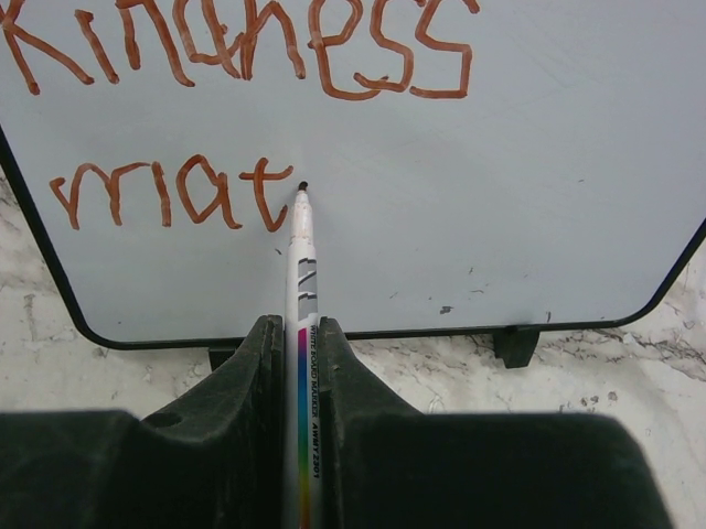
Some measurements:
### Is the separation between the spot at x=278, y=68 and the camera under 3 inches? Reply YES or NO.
NO.

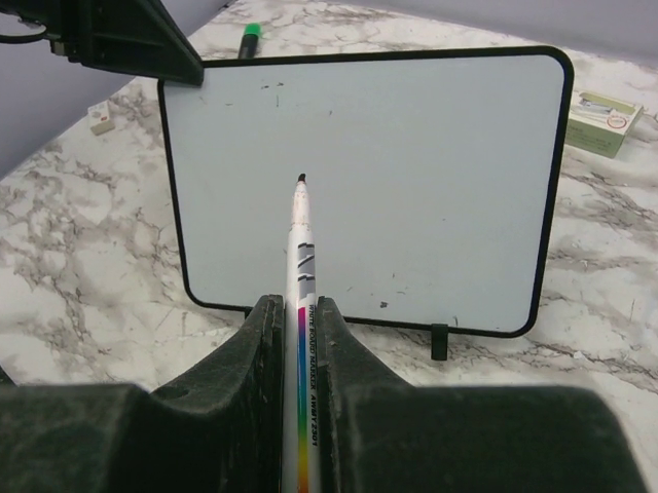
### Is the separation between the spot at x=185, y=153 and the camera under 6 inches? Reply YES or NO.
NO.

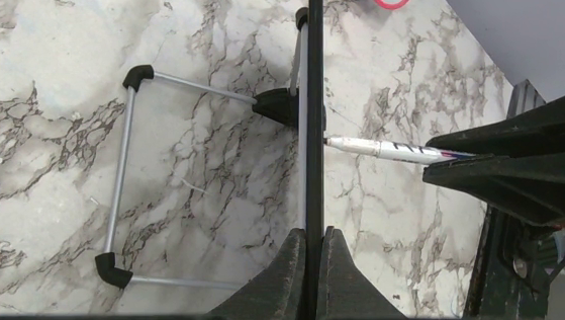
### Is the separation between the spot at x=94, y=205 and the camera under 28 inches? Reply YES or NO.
YES.

